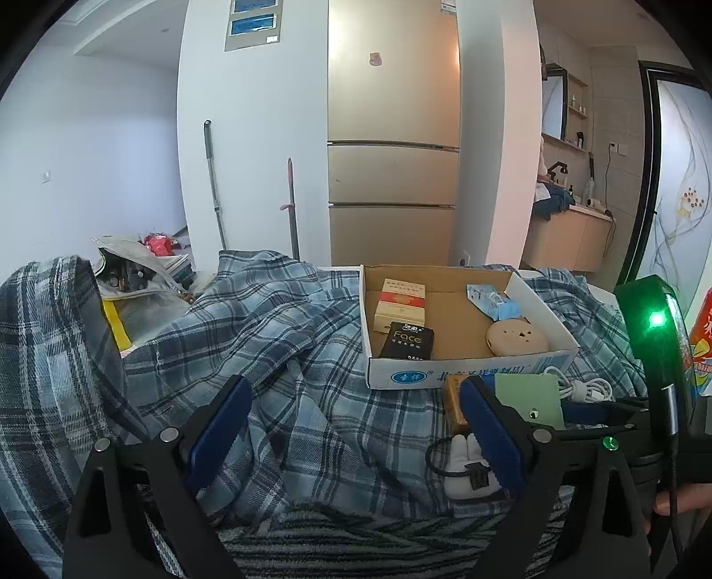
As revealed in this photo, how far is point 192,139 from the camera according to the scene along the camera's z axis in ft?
3.91

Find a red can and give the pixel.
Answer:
(701,339)

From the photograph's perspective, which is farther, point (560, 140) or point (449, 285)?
point (560, 140)

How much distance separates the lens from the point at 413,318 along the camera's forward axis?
29.6 centimetres

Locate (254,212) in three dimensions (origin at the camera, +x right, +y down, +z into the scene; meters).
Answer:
(-0.599, -0.523, 1.485)

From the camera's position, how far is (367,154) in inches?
36.27

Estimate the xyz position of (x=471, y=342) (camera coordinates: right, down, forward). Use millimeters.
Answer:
(134, 48, 297)

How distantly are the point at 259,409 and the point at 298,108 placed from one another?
1522 mm

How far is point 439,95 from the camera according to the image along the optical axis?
79.9cm

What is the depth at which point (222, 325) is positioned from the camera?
264 millimetres

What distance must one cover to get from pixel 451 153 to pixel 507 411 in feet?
3.62

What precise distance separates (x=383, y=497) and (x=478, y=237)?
141.9cm

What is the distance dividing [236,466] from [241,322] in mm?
173

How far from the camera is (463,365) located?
0.724 feet

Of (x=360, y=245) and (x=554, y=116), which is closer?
(x=360, y=245)

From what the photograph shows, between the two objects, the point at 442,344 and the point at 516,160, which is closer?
the point at 442,344

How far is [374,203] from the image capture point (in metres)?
1.02

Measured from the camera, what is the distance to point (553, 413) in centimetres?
17.3
